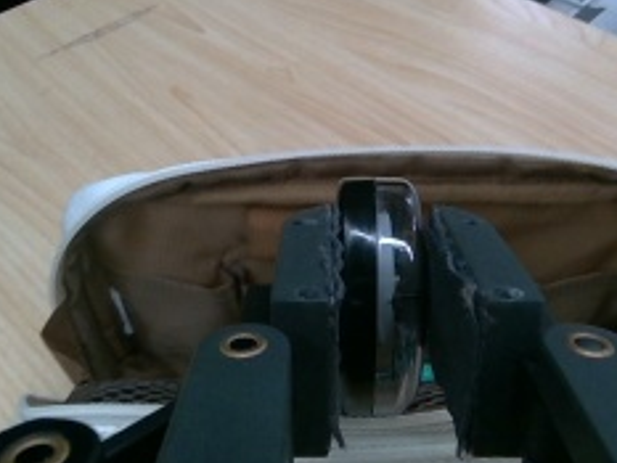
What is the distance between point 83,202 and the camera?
6.99 inches

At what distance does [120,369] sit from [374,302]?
0.155 m

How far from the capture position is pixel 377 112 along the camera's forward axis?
1.120 feet

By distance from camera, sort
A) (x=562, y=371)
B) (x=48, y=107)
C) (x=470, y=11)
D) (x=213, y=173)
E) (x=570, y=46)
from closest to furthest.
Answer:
(x=562, y=371)
(x=213, y=173)
(x=48, y=107)
(x=570, y=46)
(x=470, y=11)

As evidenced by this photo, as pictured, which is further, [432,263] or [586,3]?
[586,3]

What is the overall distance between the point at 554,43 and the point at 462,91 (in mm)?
88

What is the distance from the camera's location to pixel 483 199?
0.175 m

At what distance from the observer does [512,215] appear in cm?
17.9

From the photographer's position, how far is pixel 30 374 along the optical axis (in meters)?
0.246

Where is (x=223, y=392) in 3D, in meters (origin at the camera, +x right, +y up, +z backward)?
(-0.009, -0.018, -0.063)

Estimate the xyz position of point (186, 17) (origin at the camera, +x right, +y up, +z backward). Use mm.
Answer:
(-86, 153, -409)

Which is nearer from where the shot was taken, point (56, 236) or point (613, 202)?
point (613, 202)

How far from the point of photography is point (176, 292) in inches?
7.88

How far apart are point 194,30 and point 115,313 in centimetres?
25.1

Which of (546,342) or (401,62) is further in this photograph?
(401,62)

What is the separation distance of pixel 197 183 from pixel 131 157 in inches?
6.52

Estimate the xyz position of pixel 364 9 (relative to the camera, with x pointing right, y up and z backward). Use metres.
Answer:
(0.041, 0.161, -0.412)

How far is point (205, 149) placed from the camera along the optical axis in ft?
1.068

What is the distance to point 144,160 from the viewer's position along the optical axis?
322 mm

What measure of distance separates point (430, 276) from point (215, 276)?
115mm

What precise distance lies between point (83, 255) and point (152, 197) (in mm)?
34

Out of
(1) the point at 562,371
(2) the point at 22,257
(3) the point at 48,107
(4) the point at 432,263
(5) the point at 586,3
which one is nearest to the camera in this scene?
(1) the point at 562,371

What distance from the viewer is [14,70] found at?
0.376 meters
